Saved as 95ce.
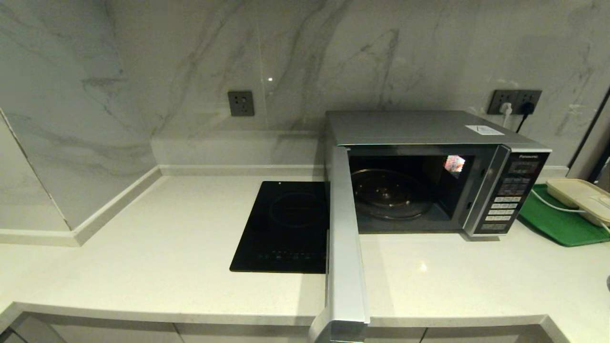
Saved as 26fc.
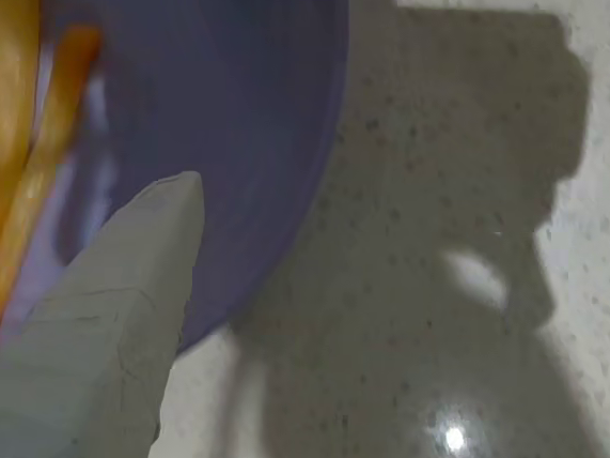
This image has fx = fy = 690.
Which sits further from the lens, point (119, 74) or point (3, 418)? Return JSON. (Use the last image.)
{"result": "point (119, 74)"}
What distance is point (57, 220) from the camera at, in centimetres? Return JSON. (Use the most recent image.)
{"result_cm": 20.1}
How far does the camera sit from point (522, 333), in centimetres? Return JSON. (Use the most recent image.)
{"result_cm": 19.8}
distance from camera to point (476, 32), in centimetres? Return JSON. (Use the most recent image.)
{"result_cm": 17.6}
